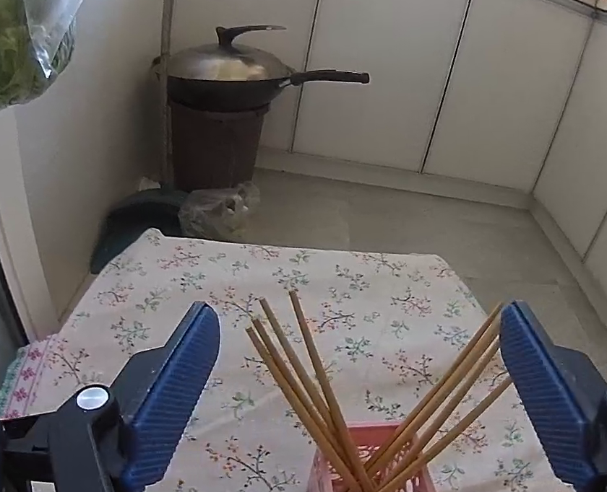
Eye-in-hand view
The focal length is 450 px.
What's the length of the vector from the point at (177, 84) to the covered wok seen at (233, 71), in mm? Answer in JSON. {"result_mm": 125}
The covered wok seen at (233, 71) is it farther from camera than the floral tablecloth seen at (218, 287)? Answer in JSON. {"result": true}
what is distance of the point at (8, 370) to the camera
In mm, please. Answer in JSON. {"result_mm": 403}
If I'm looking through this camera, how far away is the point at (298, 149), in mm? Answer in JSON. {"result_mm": 1315}
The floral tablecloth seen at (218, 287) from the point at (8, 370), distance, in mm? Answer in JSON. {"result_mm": 283}
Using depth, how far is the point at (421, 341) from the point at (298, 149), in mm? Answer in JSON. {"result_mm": 908}
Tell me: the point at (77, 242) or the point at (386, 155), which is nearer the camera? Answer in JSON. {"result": "point at (77, 242)"}
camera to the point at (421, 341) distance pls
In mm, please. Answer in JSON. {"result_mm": 518}
